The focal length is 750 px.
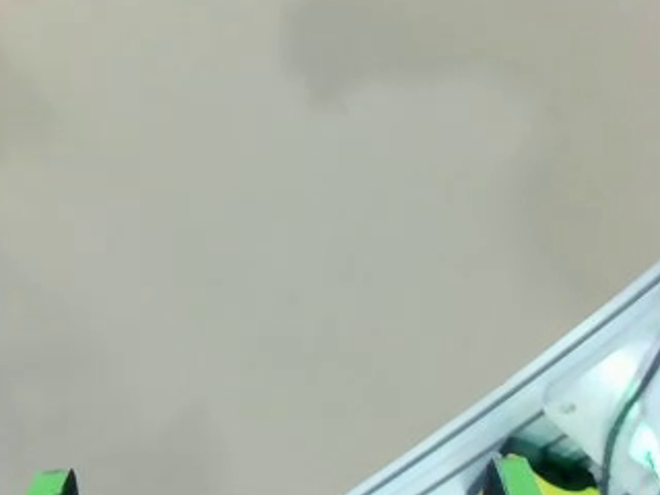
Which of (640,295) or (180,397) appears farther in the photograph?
(640,295)

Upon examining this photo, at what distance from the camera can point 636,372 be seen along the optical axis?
1.612 ft

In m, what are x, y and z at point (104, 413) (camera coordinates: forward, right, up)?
(0.399, -0.125, -0.092)

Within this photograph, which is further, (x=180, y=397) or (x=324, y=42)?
(x=180, y=397)

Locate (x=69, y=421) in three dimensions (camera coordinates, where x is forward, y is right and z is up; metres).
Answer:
(0.405, -0.148, -0.100)

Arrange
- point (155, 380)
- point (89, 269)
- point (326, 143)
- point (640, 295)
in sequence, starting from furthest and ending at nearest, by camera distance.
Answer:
1. point (640, 295)
2. point (155, 380)
3. point (89, 269)
4. point (326, 143)

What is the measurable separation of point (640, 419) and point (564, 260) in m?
0.228

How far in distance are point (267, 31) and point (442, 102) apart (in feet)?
0.254

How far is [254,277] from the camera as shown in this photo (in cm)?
35.1

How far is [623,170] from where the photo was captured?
0.310 meters

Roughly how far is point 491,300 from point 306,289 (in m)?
0.087

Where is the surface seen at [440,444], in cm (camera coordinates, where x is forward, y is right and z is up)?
(55.8, 8.5, -14.9)

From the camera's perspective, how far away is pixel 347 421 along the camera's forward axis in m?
0.384

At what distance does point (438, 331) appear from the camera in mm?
354

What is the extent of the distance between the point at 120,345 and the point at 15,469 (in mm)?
136

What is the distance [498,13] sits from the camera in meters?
0.287

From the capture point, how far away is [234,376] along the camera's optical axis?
0.378 m

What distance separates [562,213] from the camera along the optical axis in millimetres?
322

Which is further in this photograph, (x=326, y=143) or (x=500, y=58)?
(x=326, y=143)

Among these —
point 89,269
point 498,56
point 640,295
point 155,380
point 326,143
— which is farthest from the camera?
point 640,295

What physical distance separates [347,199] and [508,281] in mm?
83

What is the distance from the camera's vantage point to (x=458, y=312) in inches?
13.72

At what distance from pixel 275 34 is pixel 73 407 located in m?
0.237
